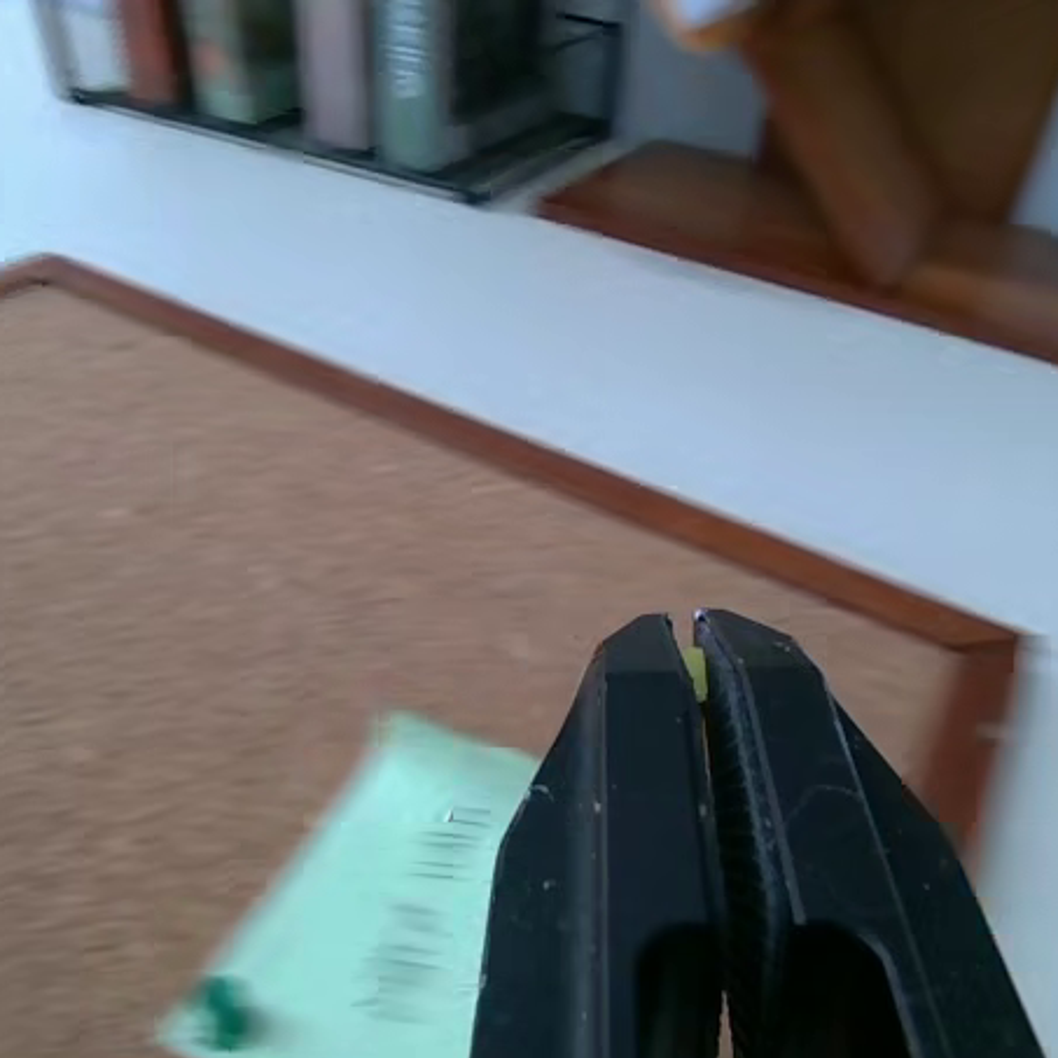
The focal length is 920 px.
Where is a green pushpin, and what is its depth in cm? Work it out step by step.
Pixel: (220, 998)
Edges: (215, 974), (234, 1049)
Size in the image = sqrt((234 - 215)^2 + (1049 - 974)^2) = 77 px
Actual size: about 1.3 cm
Distance = focal length * actual size / size in the image = 920 * 1.3 / 77 = 15.5 cm
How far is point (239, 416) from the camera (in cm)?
29.4
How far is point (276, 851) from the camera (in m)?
0.176
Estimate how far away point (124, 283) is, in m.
0.354
